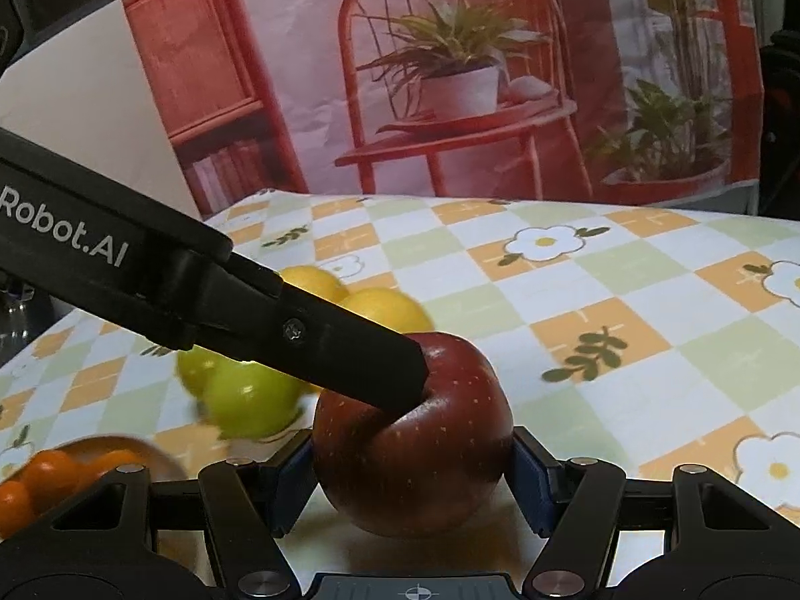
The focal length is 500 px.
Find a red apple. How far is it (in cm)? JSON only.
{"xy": [418, 473], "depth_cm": 11.2}
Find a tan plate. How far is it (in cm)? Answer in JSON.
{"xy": [84, 448], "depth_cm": 21.9}
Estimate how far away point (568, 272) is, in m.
0.299
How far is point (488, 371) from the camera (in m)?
0.132
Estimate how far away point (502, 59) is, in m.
0.796
